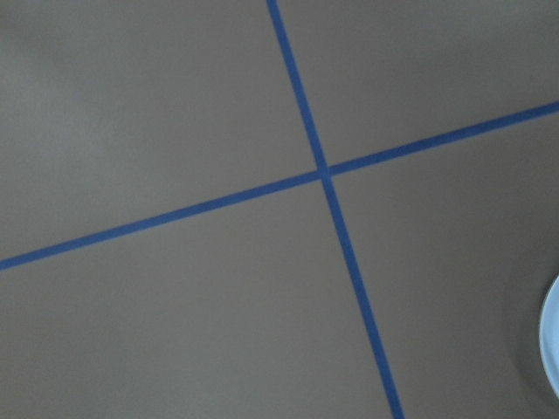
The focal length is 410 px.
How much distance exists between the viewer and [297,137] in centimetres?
39.2

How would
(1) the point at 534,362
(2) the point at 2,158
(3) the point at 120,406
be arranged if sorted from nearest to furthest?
1. (1) the point at 534,362
2. (3) the point at 120,406
3. (2) the point at 2,158

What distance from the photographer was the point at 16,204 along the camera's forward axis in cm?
42.5

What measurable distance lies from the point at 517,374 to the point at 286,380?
8.03 inches

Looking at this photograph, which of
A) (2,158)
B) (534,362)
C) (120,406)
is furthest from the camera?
(2,158)

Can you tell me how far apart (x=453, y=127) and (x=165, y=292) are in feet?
1.037

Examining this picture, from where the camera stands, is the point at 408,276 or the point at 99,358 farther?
the point at 99,358

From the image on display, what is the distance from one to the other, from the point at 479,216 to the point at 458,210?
0.059 feet

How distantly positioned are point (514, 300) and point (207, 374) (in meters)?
0.289

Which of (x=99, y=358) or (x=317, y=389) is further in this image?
(x=99, y=358)

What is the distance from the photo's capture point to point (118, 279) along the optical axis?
15.99 inches

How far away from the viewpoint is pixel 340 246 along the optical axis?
1.247ft

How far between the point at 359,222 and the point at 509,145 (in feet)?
0.495

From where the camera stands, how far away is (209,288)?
1.292 feet

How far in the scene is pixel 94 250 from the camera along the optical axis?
0.411m

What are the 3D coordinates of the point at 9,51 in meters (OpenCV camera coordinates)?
(-0.294, -0.174, 0.438)

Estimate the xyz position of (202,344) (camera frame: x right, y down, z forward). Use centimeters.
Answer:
(-7.5, 12.9, 39.1)

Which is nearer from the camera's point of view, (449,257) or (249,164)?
(449,257)

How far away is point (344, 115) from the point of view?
387 mm

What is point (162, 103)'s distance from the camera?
16.19 inches

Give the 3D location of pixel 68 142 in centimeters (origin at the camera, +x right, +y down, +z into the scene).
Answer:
(-22.0, -7.2, 42.2)

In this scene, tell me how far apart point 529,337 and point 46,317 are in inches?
18.13

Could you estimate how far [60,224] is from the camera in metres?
0.417
